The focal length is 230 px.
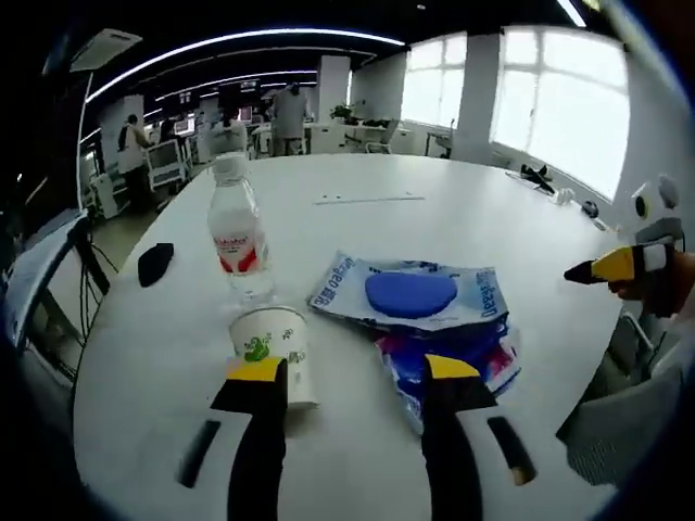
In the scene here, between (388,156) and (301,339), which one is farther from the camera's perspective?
(388,156)

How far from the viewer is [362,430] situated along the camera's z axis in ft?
0.504

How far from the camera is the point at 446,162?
3.566ft

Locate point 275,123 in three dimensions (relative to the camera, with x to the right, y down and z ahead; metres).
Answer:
(-0.962, -1.648, 2.313)

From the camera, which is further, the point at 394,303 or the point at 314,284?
the point at 314,284

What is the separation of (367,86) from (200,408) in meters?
6.743

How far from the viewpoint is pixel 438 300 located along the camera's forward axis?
0.227 meters

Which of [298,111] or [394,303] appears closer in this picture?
[394,303]

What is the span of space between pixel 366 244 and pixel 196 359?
0.302 meters

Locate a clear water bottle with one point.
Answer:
(237, 234)

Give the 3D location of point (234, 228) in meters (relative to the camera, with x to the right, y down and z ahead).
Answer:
(-0.108, -0.027, 0.184)

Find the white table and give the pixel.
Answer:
(358,163)

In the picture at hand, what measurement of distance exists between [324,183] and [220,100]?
2.886 metres

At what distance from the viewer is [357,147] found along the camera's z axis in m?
3.236

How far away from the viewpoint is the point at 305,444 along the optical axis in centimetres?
14.0

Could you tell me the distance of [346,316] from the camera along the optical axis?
0.230m

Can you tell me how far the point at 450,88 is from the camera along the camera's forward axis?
8.652 ft

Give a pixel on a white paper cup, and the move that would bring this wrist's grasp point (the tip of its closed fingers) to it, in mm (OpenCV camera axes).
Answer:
[267, 339], offset (-64, 11, 34)

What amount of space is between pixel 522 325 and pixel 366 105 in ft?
21.171

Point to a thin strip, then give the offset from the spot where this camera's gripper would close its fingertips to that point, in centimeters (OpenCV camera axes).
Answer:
[369,199], offset (4.0, -19.5, 41.8)

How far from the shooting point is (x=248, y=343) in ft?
0.515
